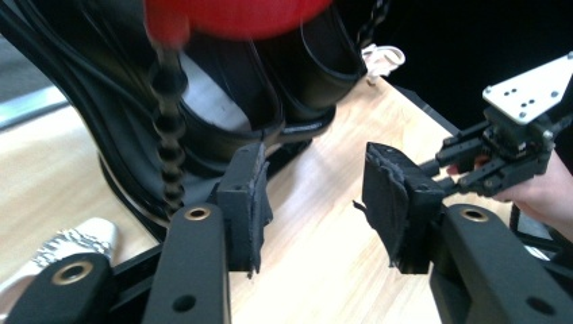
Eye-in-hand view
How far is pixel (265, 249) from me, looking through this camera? 36.5 cm
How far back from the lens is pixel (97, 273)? 5.6 cm
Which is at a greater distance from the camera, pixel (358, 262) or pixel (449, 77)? pixel (449, 77)
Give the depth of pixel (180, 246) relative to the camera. 6.2 cm
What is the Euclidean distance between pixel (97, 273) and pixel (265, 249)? 32.1 cm
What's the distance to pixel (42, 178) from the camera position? 33.4 cm
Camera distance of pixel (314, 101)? 32.3 cm
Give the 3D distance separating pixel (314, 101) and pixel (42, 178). 32.3 cm
